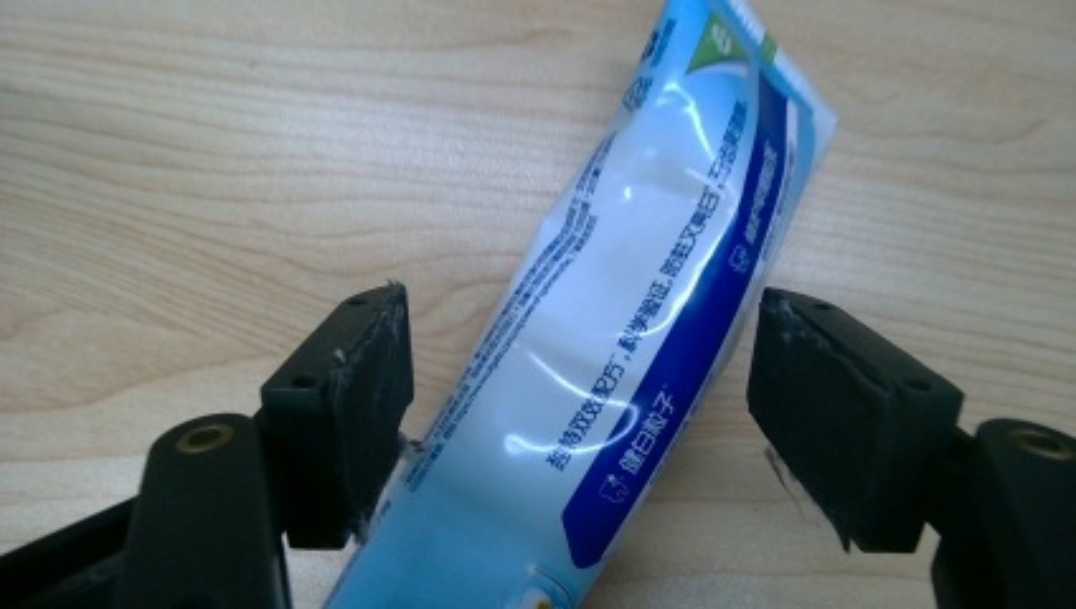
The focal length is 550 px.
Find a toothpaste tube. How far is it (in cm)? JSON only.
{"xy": [610, 336], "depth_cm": 10.0}
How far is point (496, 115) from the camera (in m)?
0.139
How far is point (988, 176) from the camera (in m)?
0.135
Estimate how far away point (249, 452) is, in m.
0.062
